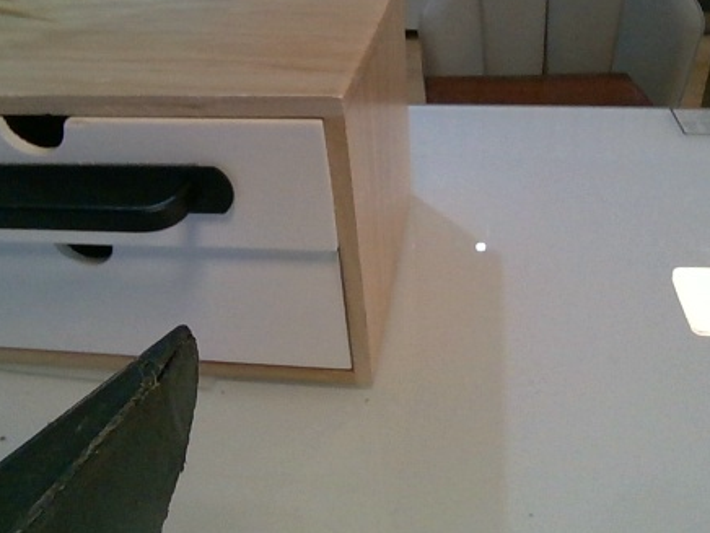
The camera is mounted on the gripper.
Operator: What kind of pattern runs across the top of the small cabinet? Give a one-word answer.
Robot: Woodgrain
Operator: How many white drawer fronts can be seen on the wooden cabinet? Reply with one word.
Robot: Two
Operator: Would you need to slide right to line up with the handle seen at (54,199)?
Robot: no
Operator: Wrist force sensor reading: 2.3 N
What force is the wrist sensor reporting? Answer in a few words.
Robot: 2.3 N
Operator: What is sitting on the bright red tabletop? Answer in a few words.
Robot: The tabletop is white, not red.
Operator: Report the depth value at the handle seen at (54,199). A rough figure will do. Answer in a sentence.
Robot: The camera depth at the handle seen at (54,199) is 13 inches.
